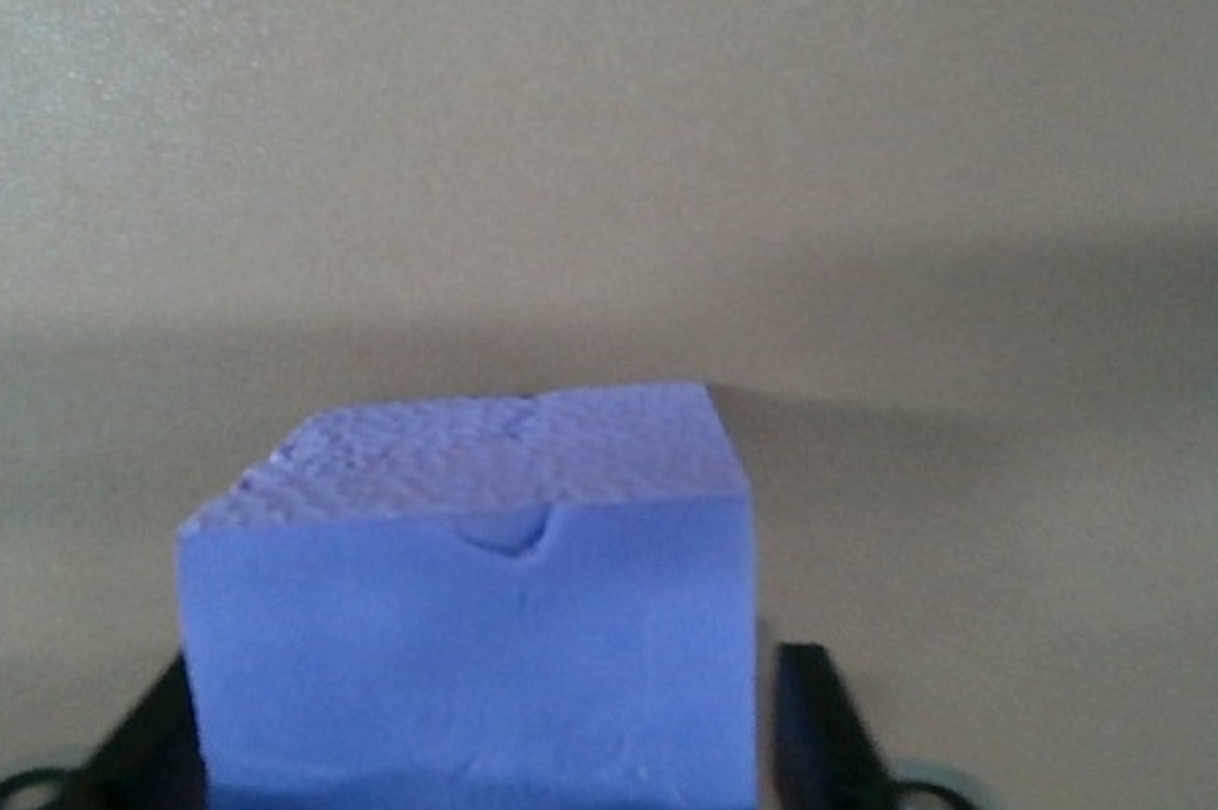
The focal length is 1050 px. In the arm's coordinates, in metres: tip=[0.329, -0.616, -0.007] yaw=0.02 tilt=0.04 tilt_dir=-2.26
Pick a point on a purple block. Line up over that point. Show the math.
Purple block: at (468, 611)
Going straight down, the gripper lands at: (511, 699)
Gap right in the image ~ 0.002 m
Gap up in the image ~ 0.039 m
Image right, in the arm's axes = (cos(yaw), sin(yaw)) = (cos(0.02), sin(0.02)) = (1.000, 0.020)
Image up, in the arm's axes = (-sin(yaw), cos(yaw)) = (-0.020, 1.000)
Move = gap right * image right + gap up * image up = 0.002 * (1.000, 0.020) + 0.039 * (-0.020, 1.000) = (0.001, 0.039) m
Goal = tip + move = (0.329, -0.616) + (0.001, 0.039) = (0.330, -0.577) m
Distance to move = sqrt(0.001**2 + 0.039**2) = 0.039 m
Lined up to begin with (within 0.02 m)? 0.039 >= 0.02, so no
